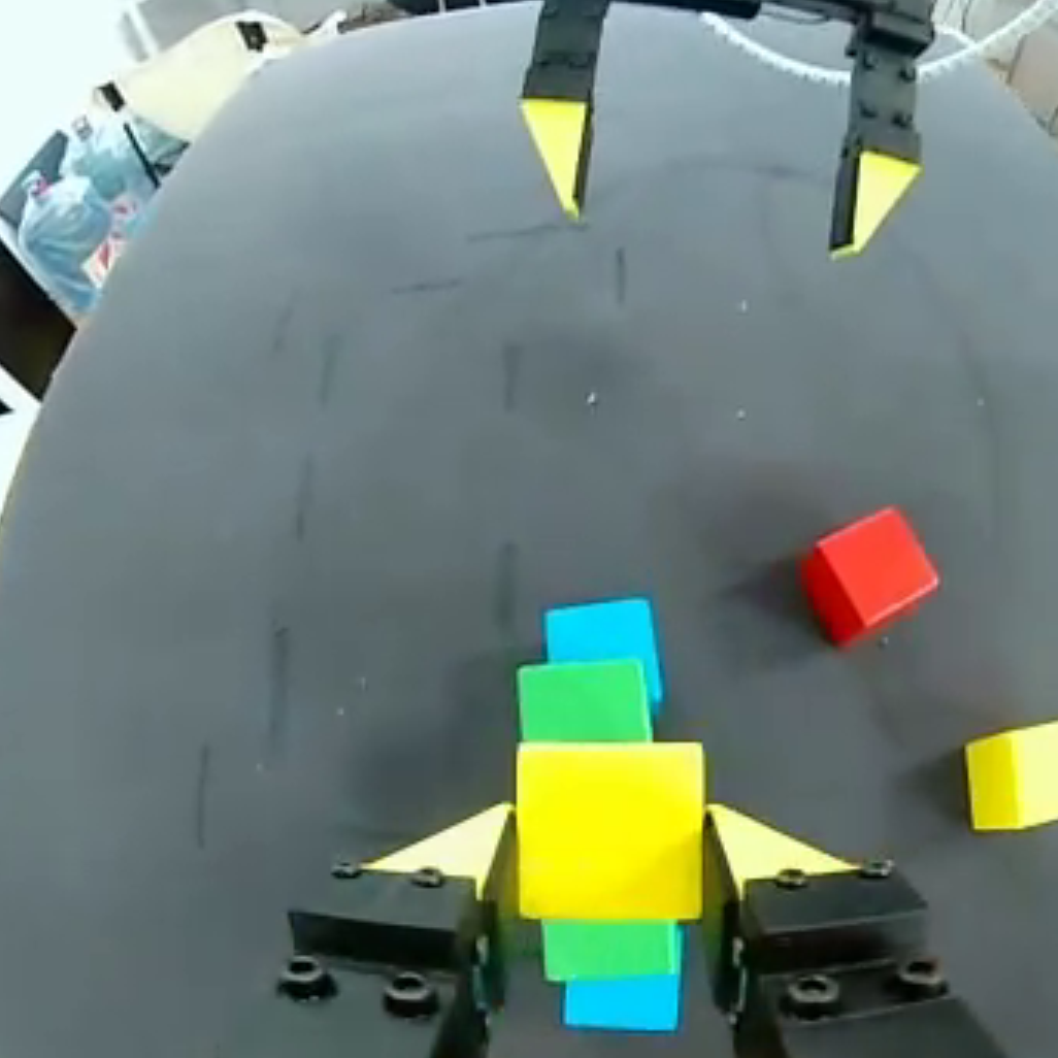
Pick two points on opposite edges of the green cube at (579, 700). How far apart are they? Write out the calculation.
Physical span ~ 2.9 cm
Opposite edges: (518, 700), (645, 700)
Span in the image = 645 - 518 = 127 px
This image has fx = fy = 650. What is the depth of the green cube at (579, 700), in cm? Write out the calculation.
Distance from the camera = focal length * physical span / span in the image = 650 * 2.9 / 127 = 14.8 cm
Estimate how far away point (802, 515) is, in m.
0.227
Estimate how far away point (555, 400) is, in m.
0.248
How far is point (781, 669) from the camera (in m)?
0.208
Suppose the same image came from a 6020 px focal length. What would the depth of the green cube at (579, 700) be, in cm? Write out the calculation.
Distance from the camera = focal length * physical span / span in the image = 6020 * 2.9 / 127 = 137.5 cm
